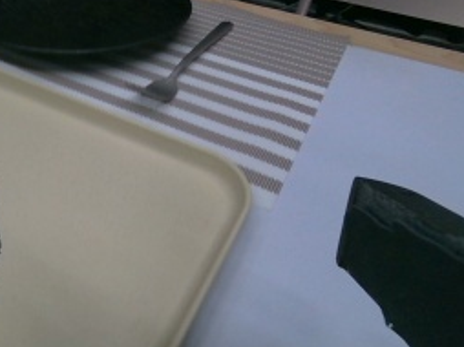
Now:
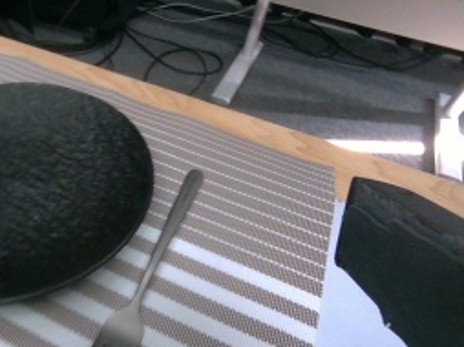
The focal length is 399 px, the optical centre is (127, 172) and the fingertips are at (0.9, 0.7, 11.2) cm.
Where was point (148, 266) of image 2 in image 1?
[180, 64]
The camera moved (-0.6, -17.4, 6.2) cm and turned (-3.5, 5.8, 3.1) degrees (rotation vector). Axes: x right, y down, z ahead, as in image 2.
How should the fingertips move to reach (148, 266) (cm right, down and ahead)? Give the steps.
Match in image 1: (180, 64)
Lens distortion: small
Corrected for the turn = (180, 64) rotated by (3.5, -5.8, -3.1) degrees = (133, 37)
Disparity in y = 37 - 266 = -229 px
Pixels from centre = 37 - 172 = -135 px
Depth = (focal length × move down - pixels from centre × move ahead) / disparity = (399 × (-17.4) - (-135) × 6.2) / (-229) = (-6942.6 - (-837)) / (-229) = -6105.6 / (-229) = 26.7 cm
Right of the camera = (x - centre x) × depth / focal length = (148 - 127) × 26.7 / 399 = 1.4 cm
Down from the camera = (y - centre y) × depth / focal length = (266 - 172) × 26.7 / 399 = 6.3 cm
From the fingertips = (right, down, depth) - fingertips = (1.4, 6.3, 26.7) - (0.9, 0.7, 11.2) = (0.5, 5.6, 15.5) cm
Between the fingers? no
